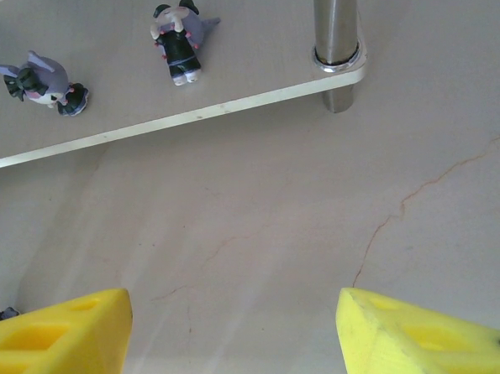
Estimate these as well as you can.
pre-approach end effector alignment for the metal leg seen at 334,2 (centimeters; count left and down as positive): [-5.2, -8.2]
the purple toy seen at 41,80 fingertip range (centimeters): 22.6
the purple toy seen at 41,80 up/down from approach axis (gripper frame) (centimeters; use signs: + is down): -3.5
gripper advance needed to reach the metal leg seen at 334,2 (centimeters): 12.8
